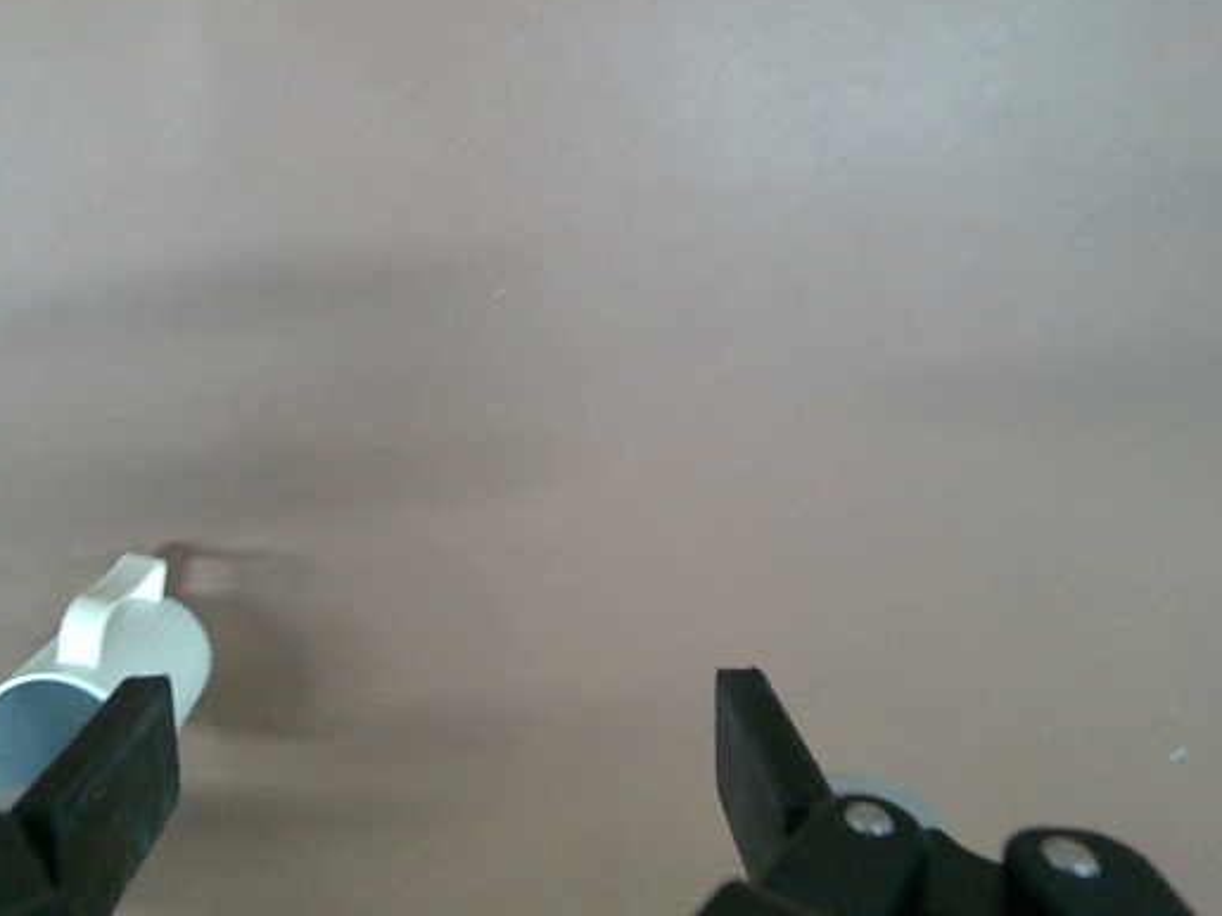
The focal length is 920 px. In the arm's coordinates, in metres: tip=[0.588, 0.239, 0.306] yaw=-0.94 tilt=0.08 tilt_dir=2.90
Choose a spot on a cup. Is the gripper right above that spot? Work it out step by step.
Cup: pixel (91, 679)
Going straight down, the gripper lands at: (522, 366)
Offset right in the picture ≈ -0.186 m
Offset up in the picture ≈ -0.121 m
Picture right, in the arm's axes = (cos(yaw), sin(yaw)) = (cos(-0.94), sin(-0.94)) = (0.590, -0.808)
Picture up, in the arm's axes = (-sin(yaw), cos(yaw)) = (0.808, 0.590)
Move = offset right · picture right + offset up · picture up = -0.186 · (0.590, -0.808) + (-0.121) · (0.808, 0.590) = (-0.208, 0.079) m
Target = tip + move = (0.588, 0.239) + (-0.208, 0.079) = (0.380, 0.318) m
Distance to move = √((-0.208)² + 0.079²) = 0.222 m
Lined up (within 0.02 m)? 0.222 ≥ 0.02, so no
